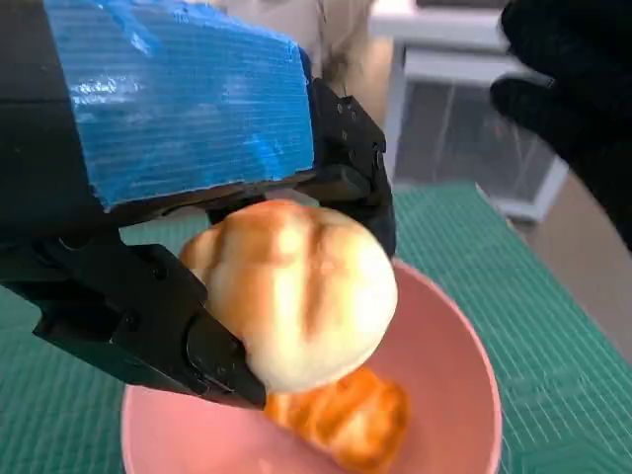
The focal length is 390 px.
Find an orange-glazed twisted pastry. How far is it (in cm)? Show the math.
Pixel: (347, 420)
Opposite edges: (319, 449), (366, 367)
Span in pixels = sqrt((366 - 319)**2 + (449 - 367)**2) = 95 px
True span ~ 5.4 cm
Distance from the camera = focal length * true span / span in pixels = 390 * 5.4 / 95 = 22.2 cm
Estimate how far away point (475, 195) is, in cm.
46.0
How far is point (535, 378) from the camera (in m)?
0.296
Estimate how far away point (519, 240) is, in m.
0.406
